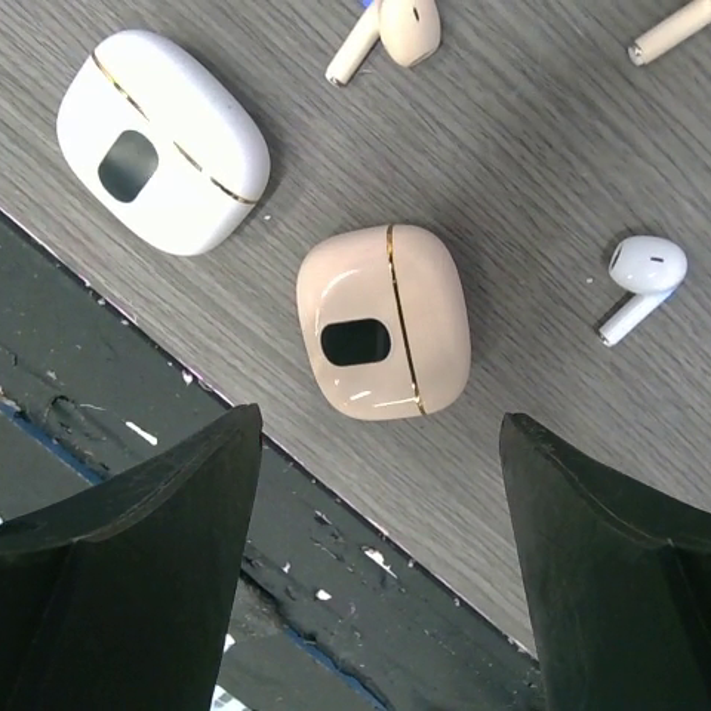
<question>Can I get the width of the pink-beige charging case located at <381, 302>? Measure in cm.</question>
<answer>about 4.3 centimeters</answer>
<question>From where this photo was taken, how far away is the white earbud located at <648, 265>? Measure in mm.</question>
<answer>about 144 millimeters</answer>
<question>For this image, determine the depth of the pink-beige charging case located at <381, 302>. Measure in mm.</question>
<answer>about 145 millimeters</answer>
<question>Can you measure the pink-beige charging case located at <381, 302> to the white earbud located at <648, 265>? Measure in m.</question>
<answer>about 0.067 meters</answer>
